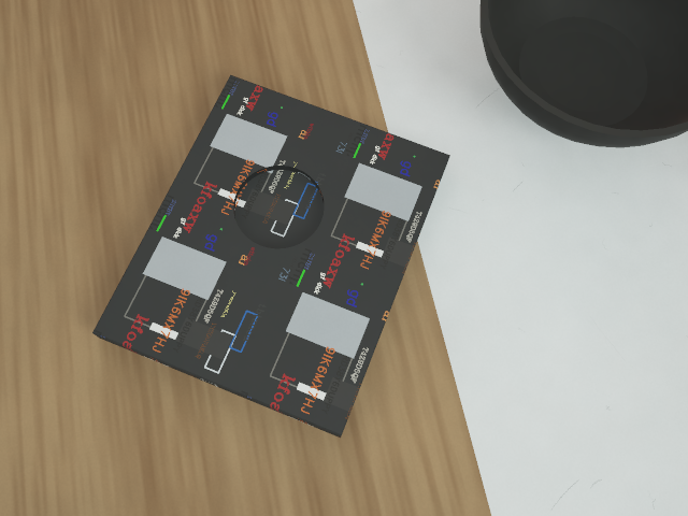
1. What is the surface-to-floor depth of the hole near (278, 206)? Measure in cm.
0.4cm
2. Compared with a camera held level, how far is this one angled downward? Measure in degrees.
71 degrees
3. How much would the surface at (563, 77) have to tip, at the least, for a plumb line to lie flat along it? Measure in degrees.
90 degrees
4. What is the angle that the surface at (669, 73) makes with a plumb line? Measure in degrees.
47 degrees
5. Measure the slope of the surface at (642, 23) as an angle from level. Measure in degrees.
42 degrees
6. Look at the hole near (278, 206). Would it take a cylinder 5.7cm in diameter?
No
